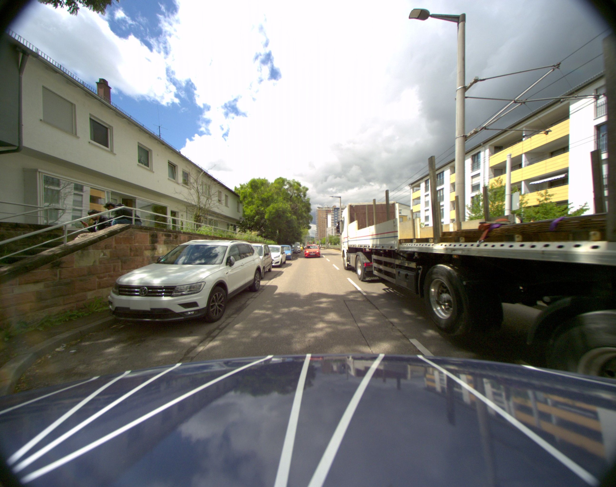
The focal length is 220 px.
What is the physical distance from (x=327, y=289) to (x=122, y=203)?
43.5 ft

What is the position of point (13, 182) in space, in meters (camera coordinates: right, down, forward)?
(-10.29, -2.20, 7.52)

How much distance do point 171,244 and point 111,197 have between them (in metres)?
8.10

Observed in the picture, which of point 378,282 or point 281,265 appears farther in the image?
point 281,265

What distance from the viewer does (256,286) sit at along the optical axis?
6989mm

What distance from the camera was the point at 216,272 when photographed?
15.3ft

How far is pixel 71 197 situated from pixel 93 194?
76cm

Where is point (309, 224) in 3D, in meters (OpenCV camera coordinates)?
(0.12, -5.95, 59.69)

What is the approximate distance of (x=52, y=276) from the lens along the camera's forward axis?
3.78 metres

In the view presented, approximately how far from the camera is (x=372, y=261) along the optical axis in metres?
7.80

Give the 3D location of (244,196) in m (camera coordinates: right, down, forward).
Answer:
(-8.01, -6.17, 26.96)

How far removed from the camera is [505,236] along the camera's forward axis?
476cm

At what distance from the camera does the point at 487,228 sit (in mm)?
5258

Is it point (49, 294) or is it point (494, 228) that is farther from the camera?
point (494, 228)

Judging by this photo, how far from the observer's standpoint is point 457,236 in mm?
6414

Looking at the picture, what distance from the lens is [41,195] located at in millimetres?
7896

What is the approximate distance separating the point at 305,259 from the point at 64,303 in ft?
64.4

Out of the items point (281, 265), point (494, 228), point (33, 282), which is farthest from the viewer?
point (281, 265)

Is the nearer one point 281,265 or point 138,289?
point 138,289

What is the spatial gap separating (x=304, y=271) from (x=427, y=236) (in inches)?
283

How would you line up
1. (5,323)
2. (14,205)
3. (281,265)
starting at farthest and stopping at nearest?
(281,265)
(14,205)
(5,323)

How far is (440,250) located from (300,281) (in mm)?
6485

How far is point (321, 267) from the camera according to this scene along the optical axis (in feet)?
50.8
